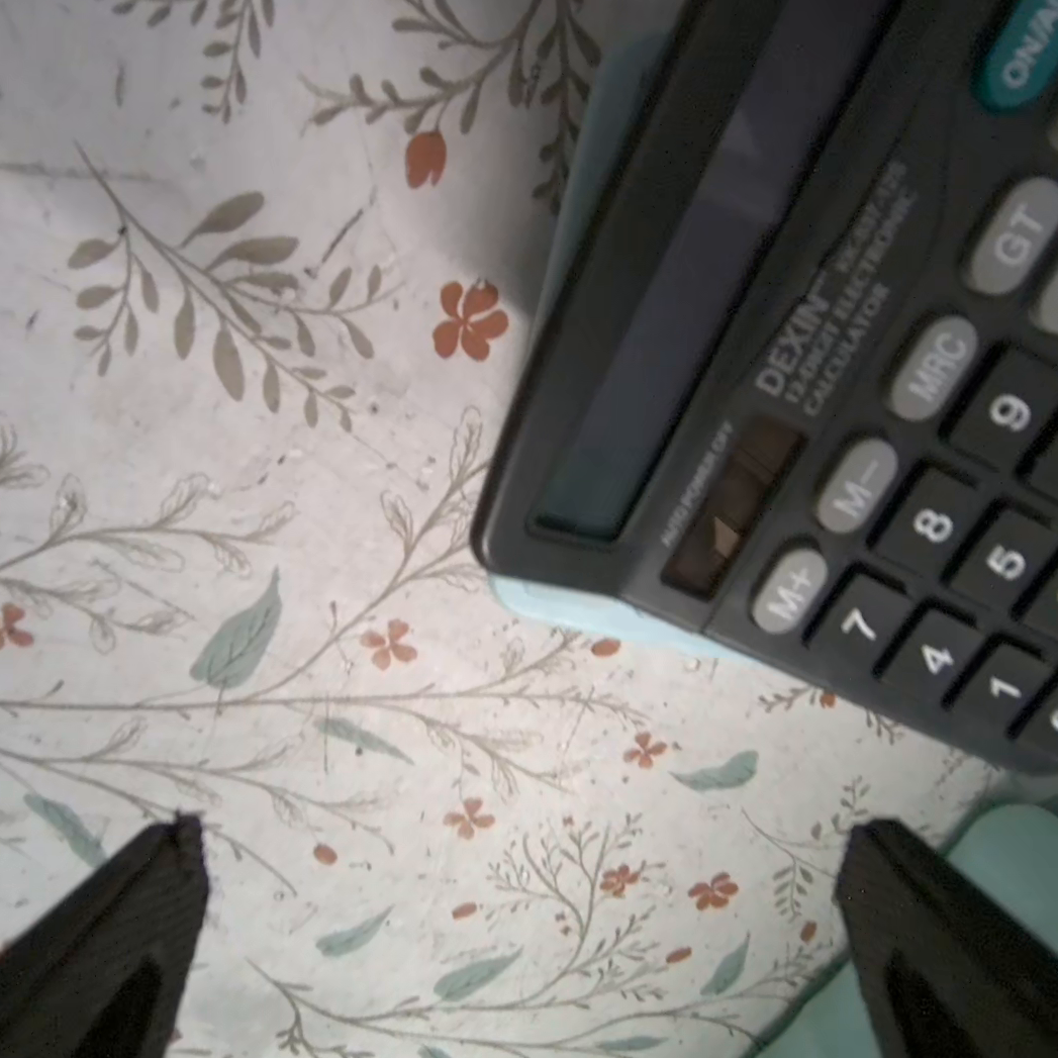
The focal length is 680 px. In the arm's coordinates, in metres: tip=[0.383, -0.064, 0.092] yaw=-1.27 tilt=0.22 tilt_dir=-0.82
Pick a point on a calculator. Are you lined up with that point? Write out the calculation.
Calculator: at (1002, 301)
Spot straight below the gripper: (448, 567)
Offset right in the picture: about 0.086 m
Offset up in the picture: about 0.064 m
Picture right, in the arm's axes = (cos(yaw), sin(yaw)) = (cos(-1.27), sin(-1.27)) = (0.296, -0.955)
Picture up, in the arm's axes = (-sin(yaw), cos(yaw)) = (0.955, 0.296)
Move = offset right * picture right + offset up * picture up = 0.086 * (0.296, -0.955) + 0.064 * (0.955, 0.296) = (0.087, -0.063) m
New position = tip + move = (0.383, -0.064) + (0.087, -0.063) = (0.470, -0.127) m
Length of the move = sqrt(0.087^2 + (-0.063)^2) = 0.107 m
Lined up (within 0.02 m)? 0.107 >= 0.02, so no
